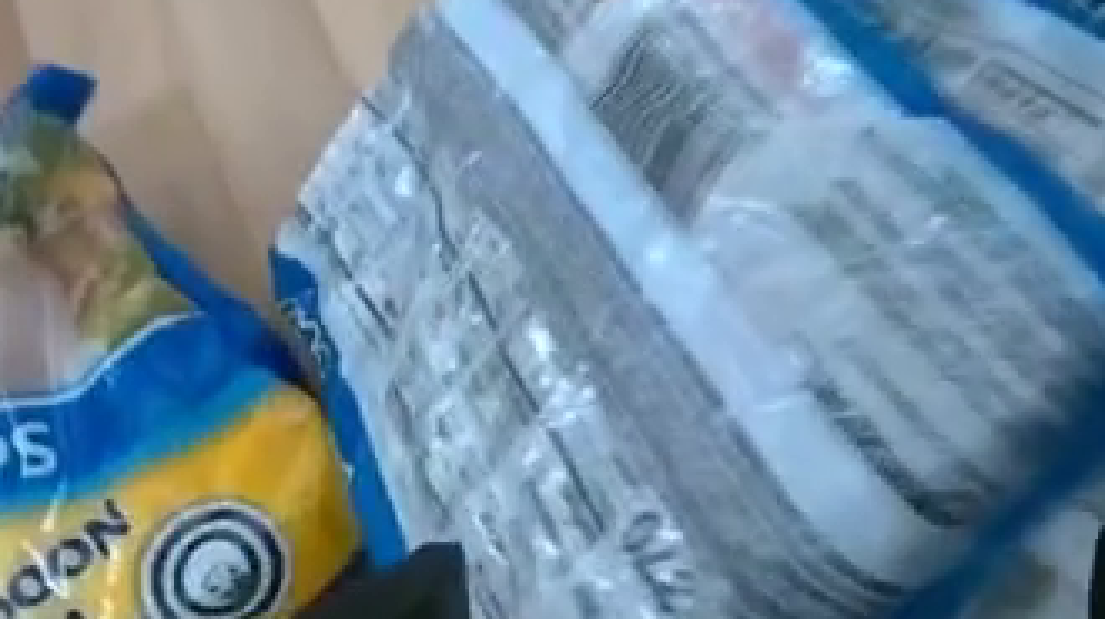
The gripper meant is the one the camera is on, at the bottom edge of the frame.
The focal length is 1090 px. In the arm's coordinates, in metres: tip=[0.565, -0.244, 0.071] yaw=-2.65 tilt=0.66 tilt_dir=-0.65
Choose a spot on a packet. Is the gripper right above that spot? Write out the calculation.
Packet: pixel (741, 339)
Going straight down, the gripper lands at: (787, 608)
Gap right in the image ≈ -0.005 m
Gap up in the image ≈ 0.030 m
Image right, in the arm's axes = (cos(yaw), sin(yaw)) = (cos(-2.65), sin(-2.65)) = (-0.882, -0.472)
Image up, in the arm's axes = (-sin(yaw), cos(yaw)) = (0.472, -0.882)
Move = gap right × image right + gap up × image up = -0.005 × (-0.882, -0.472) + 0.030 × (0.472, -0.882) = (0.019, -0.024) m
New position = tip + move = (0.565, -0.244) + (0.019, -0.024) = (0.584, -0.268) m
Length of the move = √(0.019² + (-0.024)²) = 0.031 m
Lined up (within 0.02 m)? 0.031 ≥ 0.02, so no
